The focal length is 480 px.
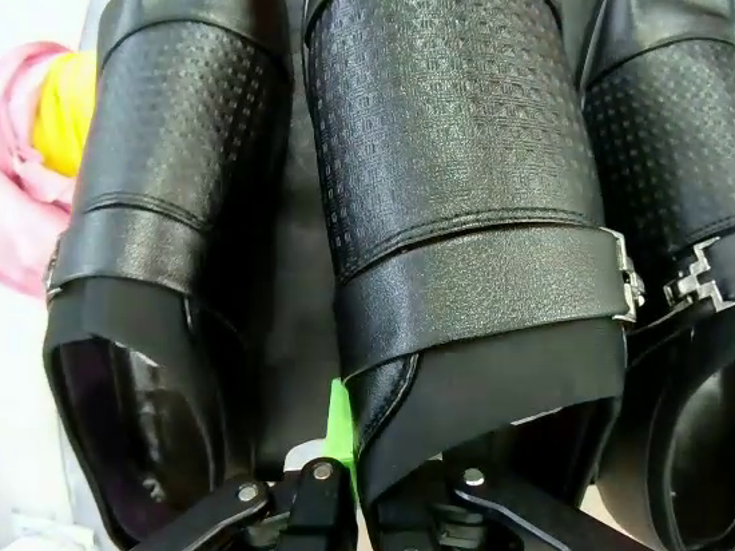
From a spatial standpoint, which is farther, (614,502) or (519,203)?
(614,502)

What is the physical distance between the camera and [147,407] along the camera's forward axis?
0.617ft

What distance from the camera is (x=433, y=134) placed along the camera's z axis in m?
0.10

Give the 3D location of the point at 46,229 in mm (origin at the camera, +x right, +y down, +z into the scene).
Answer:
(-413, -59, 527)

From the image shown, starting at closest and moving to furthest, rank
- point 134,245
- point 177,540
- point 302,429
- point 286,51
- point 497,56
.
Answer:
1. point 177,540
2. point 497,56
3. point 134,245
4. point 286,51
5. point 302,429

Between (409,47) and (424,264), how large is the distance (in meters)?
0.05

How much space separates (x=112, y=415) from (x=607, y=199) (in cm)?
21.3

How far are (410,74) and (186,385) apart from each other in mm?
105

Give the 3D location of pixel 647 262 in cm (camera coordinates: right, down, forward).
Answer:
(9.8, -0.4, 15.0)

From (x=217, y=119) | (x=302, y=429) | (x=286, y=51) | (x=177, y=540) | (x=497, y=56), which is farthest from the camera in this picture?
(x=302, y=429)

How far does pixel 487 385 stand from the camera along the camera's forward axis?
0.301 ft

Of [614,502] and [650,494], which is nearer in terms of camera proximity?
[650,494]

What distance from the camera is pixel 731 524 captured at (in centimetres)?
13.9

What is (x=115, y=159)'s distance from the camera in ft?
0.46

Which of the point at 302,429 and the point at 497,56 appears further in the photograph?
the point at 302,429

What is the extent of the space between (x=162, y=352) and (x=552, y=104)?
12.3cm

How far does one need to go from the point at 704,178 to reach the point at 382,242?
0.12 m

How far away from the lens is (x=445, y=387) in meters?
0.09

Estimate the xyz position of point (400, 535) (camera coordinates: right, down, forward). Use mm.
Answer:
(6, 49, 82)

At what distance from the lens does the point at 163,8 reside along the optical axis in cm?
15.2

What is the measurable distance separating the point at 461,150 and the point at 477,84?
17 mm

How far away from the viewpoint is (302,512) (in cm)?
9.0

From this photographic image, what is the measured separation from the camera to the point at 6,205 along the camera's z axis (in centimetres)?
49.8
